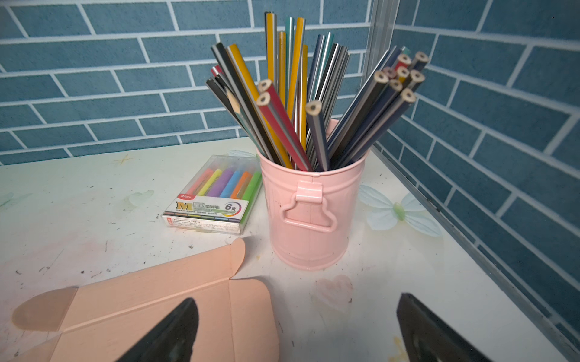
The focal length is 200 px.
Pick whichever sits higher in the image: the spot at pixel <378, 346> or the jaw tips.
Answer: the jaw tips
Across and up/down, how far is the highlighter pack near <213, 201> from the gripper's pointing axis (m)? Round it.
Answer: left by 0.10m; down by 0.05m
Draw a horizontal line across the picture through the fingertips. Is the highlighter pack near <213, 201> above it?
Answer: yes
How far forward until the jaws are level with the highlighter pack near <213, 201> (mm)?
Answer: around 171mm
